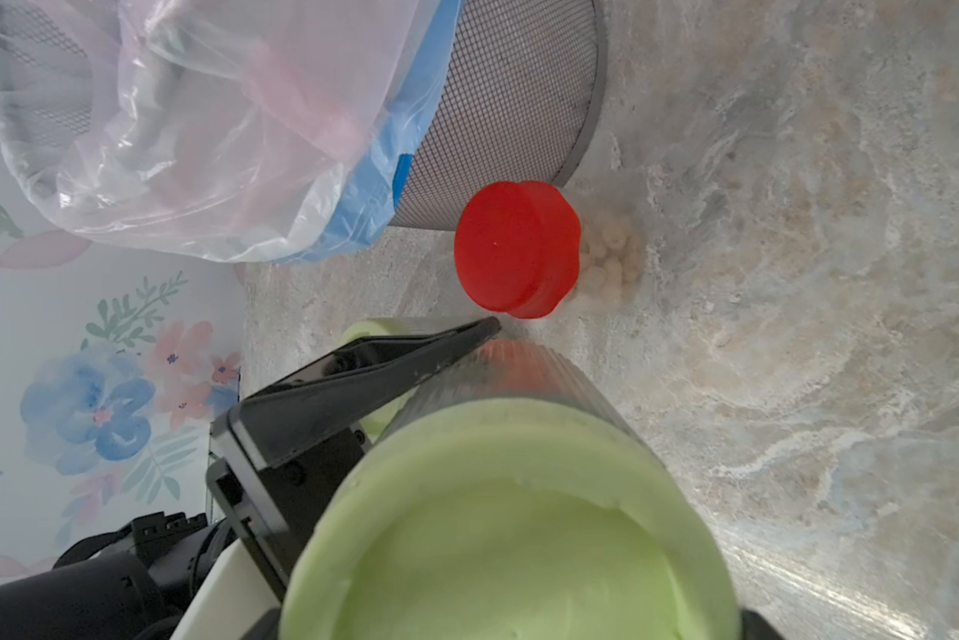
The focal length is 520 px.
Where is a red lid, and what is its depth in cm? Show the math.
Pixel: (515, 260)
Edge pixels: (454, 250), (579, 250)
Apparent span = 579 - 454 = 125 px
Physical span: about 7.1 cm
Depth = focal length * physical span / apparent span = 520 * 7.1 / 125 = 29.5 cm
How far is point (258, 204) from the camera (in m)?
0.22
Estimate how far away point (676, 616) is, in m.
0.08
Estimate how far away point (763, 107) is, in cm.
31.6
